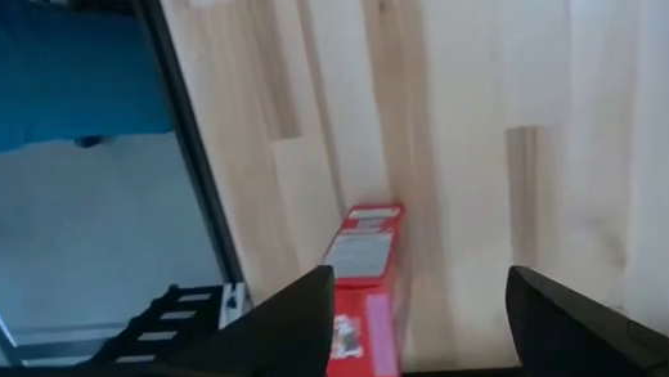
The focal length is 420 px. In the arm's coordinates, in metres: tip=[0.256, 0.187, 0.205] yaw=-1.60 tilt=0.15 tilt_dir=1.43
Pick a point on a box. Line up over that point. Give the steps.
Box: at (364, 295)
Going straight down, the gripper lands at: (441, 143)
Offset right in the picture ≈ -0.034 m
Offset up in the picture ≈ -0.061 m
Picture right, in the arm's axes = (cos(yaw), sin(yaw)) = (cos(-1.60), sin(-1.60)) = (-0.029, -1.000)
Picture up, in the arm's axes = (-sin(yaw), cos(yaw)) = (1.000, -0.029)
Move = offset right * picture right + offset up * picture up = -0.034 * (-0.029, -1.000) + (-0.061) * (1.000, -0.029) = (-0.060, 0.036) m
Goal = tip + move = (0.256, 0.187) + (-0.060, 0.036) = (0.196, 0.223) m
Distance to move = sqrt((-0.060)^2 + 0.036^2) = 0.070 m
Lined up before moving (within 0.02 m)? 0.070 >= 0.02, so no
